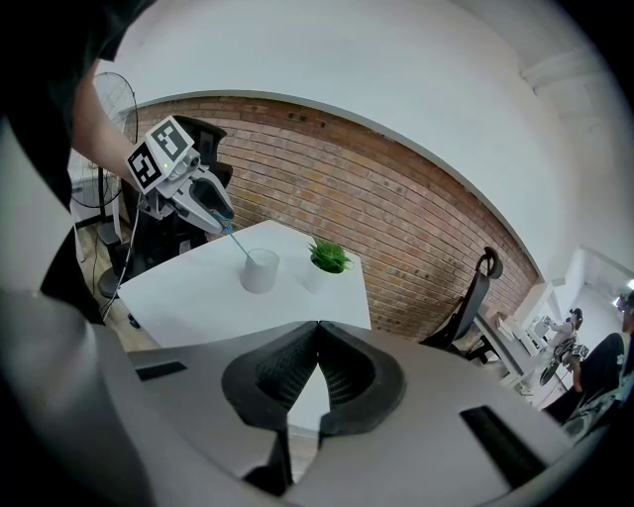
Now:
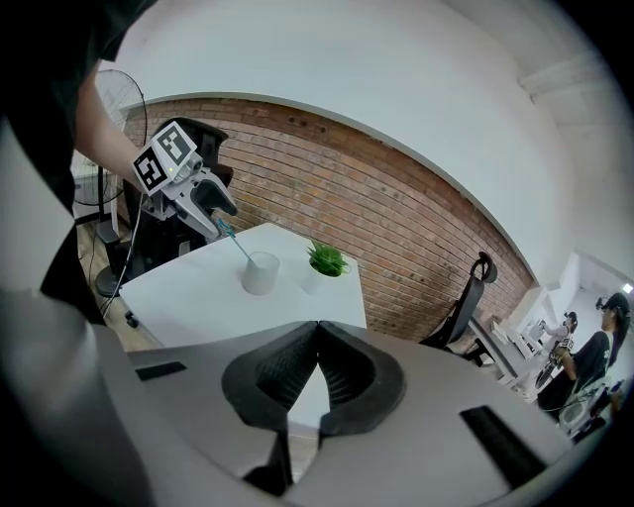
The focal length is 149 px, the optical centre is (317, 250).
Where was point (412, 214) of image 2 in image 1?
[416, 209]
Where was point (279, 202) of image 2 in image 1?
[280, 199]
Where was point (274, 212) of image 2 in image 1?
[275, 209]
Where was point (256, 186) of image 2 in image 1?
[256, 183]
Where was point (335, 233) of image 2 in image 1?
[337, 229]
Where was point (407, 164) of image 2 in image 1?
[410, 158]
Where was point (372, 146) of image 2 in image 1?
[374, 139]
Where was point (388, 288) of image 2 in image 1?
[392, 285]
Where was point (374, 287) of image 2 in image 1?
[378, 284]
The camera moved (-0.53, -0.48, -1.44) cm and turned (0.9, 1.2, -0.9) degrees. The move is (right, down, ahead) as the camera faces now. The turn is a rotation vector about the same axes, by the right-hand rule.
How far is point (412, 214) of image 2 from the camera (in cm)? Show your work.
Same point in image 1: (416, 209)
Lens distortion: too large to triangulate
Depth by eye ≈ 83.2 cm
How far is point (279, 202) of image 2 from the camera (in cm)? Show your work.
Same point in image 1: (280, 199)
Lens distortion: small
Corrected for the turn = (280, 199) rotated by (-0.9, -1.2, 0.9) degrees = (278, 201)
Shift in x = 278 - 279 = -1 px, too small to triangulate
Depth by eye ≈ 89.0 cm
